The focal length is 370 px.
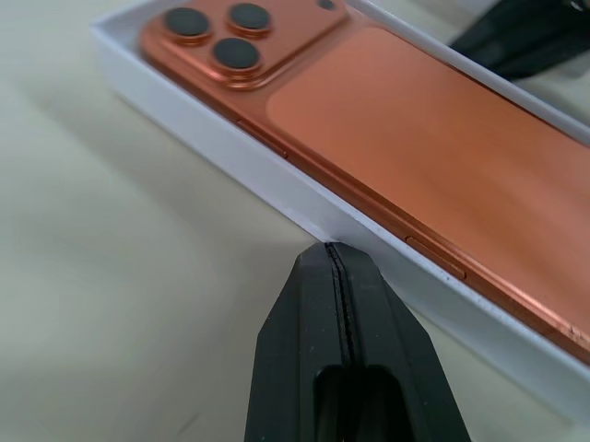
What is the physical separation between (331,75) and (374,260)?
0.058 metres

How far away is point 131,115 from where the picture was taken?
0.110 m

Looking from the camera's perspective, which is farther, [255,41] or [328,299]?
[255,41]

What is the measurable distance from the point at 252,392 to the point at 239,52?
0.290 feet

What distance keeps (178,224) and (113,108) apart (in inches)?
1.87

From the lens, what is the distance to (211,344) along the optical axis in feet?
0.267

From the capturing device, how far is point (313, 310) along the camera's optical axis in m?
0.064

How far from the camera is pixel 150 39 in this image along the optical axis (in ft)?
0.326

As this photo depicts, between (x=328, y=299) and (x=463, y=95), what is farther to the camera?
(x=463, y=95)

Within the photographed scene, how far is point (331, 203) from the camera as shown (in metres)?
0.086

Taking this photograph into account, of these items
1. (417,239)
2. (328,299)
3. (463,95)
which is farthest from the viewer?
(463,95)

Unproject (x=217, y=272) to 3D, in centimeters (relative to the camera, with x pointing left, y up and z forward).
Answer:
(2.0, -1.3, 9.2)

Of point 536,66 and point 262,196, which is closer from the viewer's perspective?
point 262,196

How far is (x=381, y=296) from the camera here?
7.1 centimetres

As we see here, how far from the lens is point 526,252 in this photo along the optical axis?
89 mm

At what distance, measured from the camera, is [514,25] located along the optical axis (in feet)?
0.426

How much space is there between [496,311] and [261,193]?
66 millimetres

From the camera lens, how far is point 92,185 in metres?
0.097

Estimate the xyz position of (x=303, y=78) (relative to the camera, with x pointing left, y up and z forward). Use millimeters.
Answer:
(-3, 42, 107)

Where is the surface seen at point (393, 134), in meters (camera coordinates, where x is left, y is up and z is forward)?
(-0.028, 0.024, 0.103)

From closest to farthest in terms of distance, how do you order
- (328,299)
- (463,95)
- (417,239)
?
(328,299), (417,239), (463,95)

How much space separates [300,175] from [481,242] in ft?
0.156
